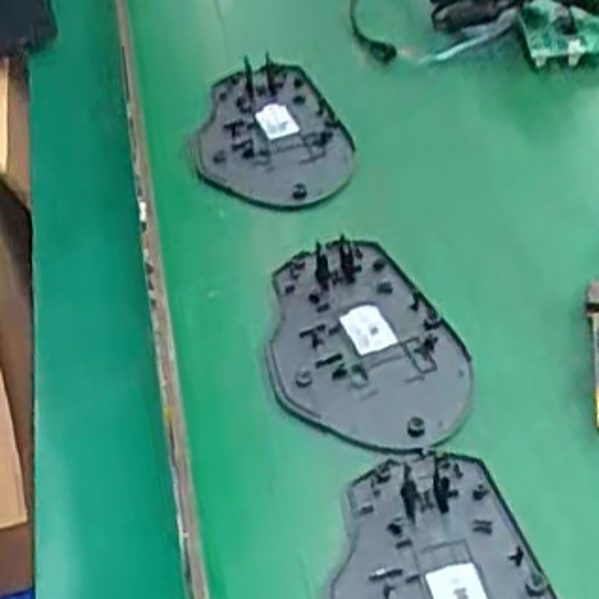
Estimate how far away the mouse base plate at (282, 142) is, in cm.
54.0
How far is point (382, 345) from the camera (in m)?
0.43
